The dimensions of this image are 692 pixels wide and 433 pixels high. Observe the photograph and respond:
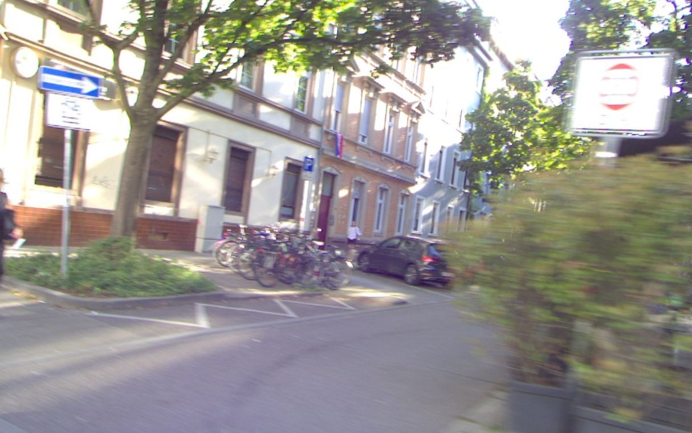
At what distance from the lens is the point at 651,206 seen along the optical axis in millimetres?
3432

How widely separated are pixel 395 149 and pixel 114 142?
16.4 m

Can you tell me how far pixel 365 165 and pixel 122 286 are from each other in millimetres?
17922

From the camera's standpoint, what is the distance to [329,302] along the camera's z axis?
11235 mm

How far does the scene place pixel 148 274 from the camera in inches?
348

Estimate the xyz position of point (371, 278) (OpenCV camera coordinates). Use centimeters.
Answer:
(83, 194, 1817)

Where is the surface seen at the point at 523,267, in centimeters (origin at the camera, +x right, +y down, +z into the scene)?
(138, 39, 441)

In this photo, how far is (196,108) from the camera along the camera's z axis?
16263 mm

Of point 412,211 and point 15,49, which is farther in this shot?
point 412,211

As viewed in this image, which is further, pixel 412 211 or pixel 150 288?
pixel 412 211

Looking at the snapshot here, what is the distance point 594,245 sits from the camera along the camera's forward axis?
426 centimetres

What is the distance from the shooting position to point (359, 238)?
23894mm

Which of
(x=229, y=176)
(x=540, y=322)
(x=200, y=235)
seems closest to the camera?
(x=540, y=322)

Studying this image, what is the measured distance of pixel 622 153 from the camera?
241 inches

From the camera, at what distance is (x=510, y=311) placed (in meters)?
4.53

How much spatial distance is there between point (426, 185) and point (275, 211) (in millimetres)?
14042

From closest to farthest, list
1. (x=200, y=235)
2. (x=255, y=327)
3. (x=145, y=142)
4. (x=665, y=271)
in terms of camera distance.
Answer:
(x=665, y=271) < (x=255, y=327) < (x=145, y=142) < (x=200, y=235)

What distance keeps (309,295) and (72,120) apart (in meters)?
5.55

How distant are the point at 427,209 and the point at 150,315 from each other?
26.2m

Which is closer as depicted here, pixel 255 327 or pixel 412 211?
pixel 255 327

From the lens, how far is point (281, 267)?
37.0ft

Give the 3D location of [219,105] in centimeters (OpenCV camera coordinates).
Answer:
(-383, -321, 1710)

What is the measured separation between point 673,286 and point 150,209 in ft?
45.5
